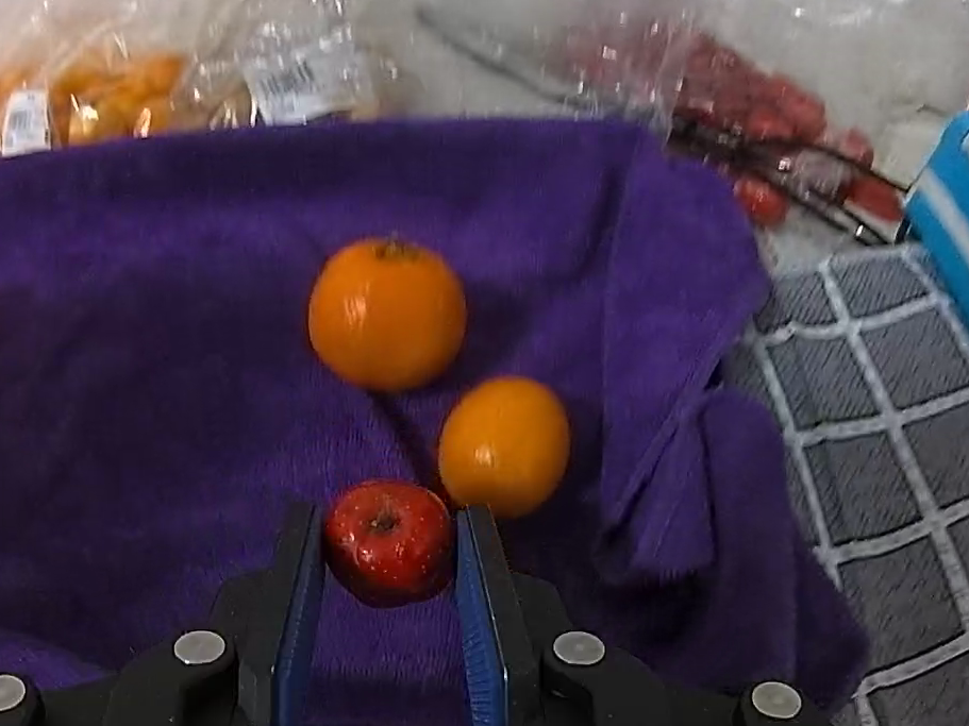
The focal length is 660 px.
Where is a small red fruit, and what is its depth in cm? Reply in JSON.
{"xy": [385, 534], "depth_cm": 10.7}
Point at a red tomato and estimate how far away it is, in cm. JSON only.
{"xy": [763, 202], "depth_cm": 22.4}
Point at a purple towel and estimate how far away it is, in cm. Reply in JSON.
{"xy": [143, 404], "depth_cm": 19.7}
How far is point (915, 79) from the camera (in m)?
0.262
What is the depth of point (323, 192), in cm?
24.1
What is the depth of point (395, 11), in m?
0.233
